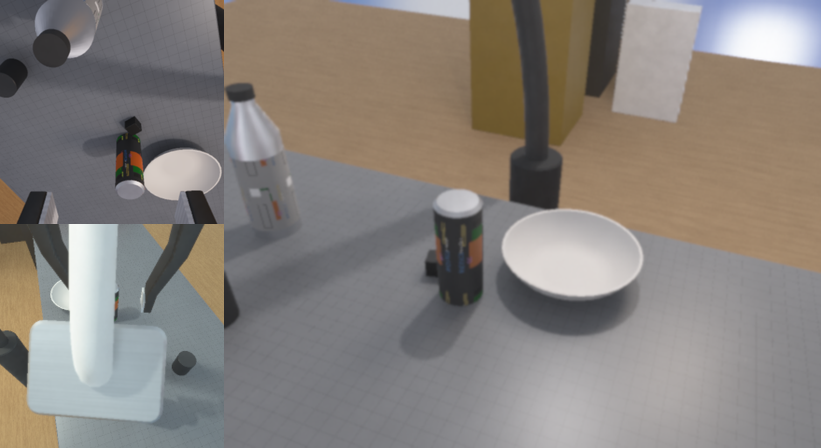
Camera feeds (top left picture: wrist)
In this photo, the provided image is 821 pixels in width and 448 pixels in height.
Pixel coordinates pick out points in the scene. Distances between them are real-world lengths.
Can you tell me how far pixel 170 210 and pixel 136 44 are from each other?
0.50 m

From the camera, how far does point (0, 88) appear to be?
390 mm

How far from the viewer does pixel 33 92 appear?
461mm

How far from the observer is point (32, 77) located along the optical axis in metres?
0.44

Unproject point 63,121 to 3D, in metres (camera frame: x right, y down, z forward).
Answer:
(-0.104, 0.019, 0.500)

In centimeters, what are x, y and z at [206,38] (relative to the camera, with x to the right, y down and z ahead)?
(15.6, -12.2, 38.8)

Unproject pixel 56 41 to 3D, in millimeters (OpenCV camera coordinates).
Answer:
(-46, -59, 195)

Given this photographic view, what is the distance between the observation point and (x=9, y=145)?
0.55m

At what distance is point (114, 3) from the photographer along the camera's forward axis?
1.189ft

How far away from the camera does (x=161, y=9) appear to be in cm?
36.5

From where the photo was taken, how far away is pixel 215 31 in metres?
0.38

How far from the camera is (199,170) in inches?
22.18

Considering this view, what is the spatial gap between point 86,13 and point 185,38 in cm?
21.4

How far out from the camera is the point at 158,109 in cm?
47.4
